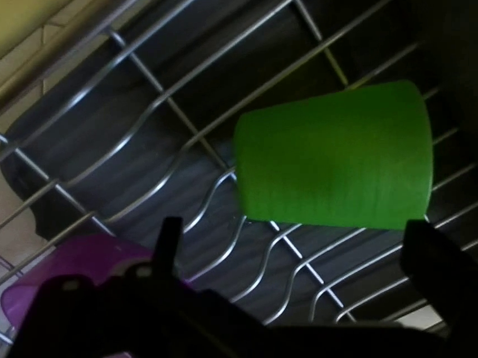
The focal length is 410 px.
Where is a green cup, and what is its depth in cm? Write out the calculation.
Location: (335, 152)
Opposite edges: (237, 174), (432, 151)
Apparent span = sqrt((432 - 237)**2 + (174 - 151)**2) = 196 px
True span ~ 8.5 cm
Distance from the camera = focal length * true span / apparent span = 410 * 8.5 / 196 = 17.8 cm
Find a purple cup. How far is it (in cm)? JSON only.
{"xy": [97, 255], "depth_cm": 22.8}
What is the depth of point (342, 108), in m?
0.186
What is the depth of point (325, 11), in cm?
21.9
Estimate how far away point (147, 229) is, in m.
0.279
